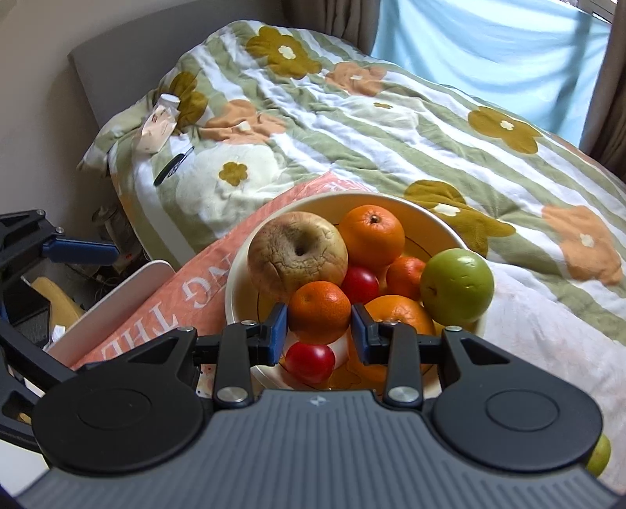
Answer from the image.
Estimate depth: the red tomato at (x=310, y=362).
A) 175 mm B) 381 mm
A
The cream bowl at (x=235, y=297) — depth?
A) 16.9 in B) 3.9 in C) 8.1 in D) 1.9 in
C
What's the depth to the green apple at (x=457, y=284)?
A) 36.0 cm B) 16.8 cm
B
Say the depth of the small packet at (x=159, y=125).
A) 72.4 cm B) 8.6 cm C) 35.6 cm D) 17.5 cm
A
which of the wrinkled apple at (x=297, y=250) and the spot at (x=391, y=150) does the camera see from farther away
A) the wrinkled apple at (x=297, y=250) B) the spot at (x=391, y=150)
B
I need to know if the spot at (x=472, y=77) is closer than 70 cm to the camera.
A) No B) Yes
A
